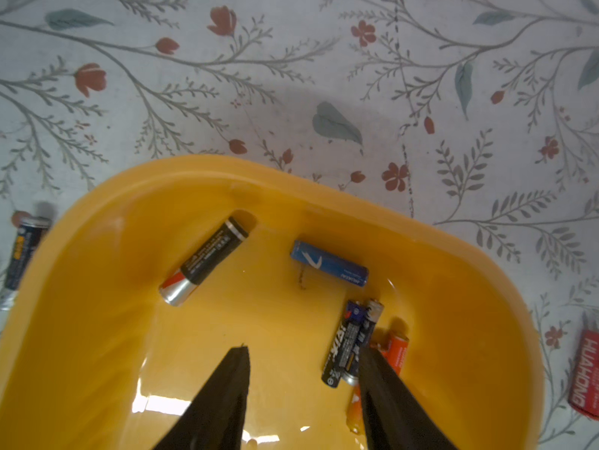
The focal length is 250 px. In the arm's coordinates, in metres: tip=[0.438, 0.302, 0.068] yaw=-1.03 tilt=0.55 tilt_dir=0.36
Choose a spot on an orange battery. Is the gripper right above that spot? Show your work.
Orange battery: pixel (394, 353)
Going straight down, the gripper lands at: (295, 323)
Gap right in the picture ≈ 0.055 m
Gap up in the picture ≈ -0.015 m
Picture right, in the arm's axes = (cos(yaw), sin(yaw)) = (cos(-1.03), sin(-1.03)) = (0.515, -0.857)
Picture up, in the arm's axes = (-sin(yaw), cos(yaw)) = (0.857, 0.515)
Move = gap right * picture right + gap up * picture up = 0.055 * (0.515, -0.857) + (-0.015) * (0.857, 0.515) = (0.015, -0.055) m
New position = tip + move = (0.438, 0.302) + (0.015, -0.055) = (0.453, 0.247) m
Distance to move = sqrt(0.015^2 + (-0.055)^2) = 0.057 m
Lined up (within 0.02 m)? 0.057 >= 0.02, so no
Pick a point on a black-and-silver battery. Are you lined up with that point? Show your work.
Black-and-silver battery: pixel (175, 289)
Going straight down, the gripper lands at: (295, 323)
Gap right in the picture ≈ -0.060 m
Gap up in the picture ≈ 0.021 m
Picture right, in the arm's axes = (cos(yaw), sin(yaw)) = (cos(-1.03), sin(-1.03)) = (0.515, -0.857)
Picture up, in the arm's axes = (-sin(yaw), cos(yaw)) = (0.857, 0.515)
Move = gap right * picture right + gap up * picture up = -0.060 * (0.515, -0.857) + 0.021 * (0.857, 0.515) = (-0.013, 0.062) m
New position = tip + move = (0.438, 0.302) + (-0.013, 0.062) = (0.425, 0.364) m
Distance to move = sqrt((-0.013)^2 + 0.062^2) = 0.063 m
Lined up (within 0.02 m)? 0.063 >= 0.02, so no
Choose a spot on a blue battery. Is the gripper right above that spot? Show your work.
Blue battery: pixel (309, 255)
Going straight down, the gripper lands at: (295, 323)
Gap right in the picture ≈ 0.006 m
Gap up in the picture ≈ 0.036 m
Picture right, in the arm's axes = (cos(yaw), sin(yaw)) = (cos(-1.03), sin(-1.03)) = (0.515, -0.857)
Picture up, in the arm's axes = (-sin(yaw), cos(yaw)) = (0.857, 0.515)
Move = gap right * picture right + gap up * picture up = 0.006 * (0.515, -0.857) + 0.036 * (0.857, 0.515) = (0.034, 0.013) m
New position = tip + move = (0.438, 0.302) + (0.034, 0.013) = (0.472, 0.315) m
Distance to move = sqrt(0.034^2 + 0.013^2) = 0.036 m
Lined up (within 0.02 m)? 0.036 >= 0.02, so no
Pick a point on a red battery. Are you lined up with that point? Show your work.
Red battery: pixel (596, 352)
Going straight down, the gripper lands at: (295, 323)
Gap right in the picture ≈ 0.188 m
Gap up in the picture ≈ -0.021 m
Picture right, in the arm's axes = (cos(yaw), sin(yaw)) = (cos(-1.03), sin(-1.03)) = (0.515, -0.857)
Picture up, in the arm's axes = (-sin(yaw), cos(yaw)) = (0.857, 0.515)
Move = gap right * picture right + gap up * picture up = 0.188 * (0.515, -0.857) + (-0.021) * (0.857, 0.515) = (0.079, -0.172) m
New position = tip + move = (0.438, 0.302) + (0.079, -0.172) = (0.517, 0.130) m
Distance to move = sqrt(0.079^2 + (-0.172)^2) = 0.189 m
Lined up (within 0.02 m)? 0.189 >= 0.02, so no
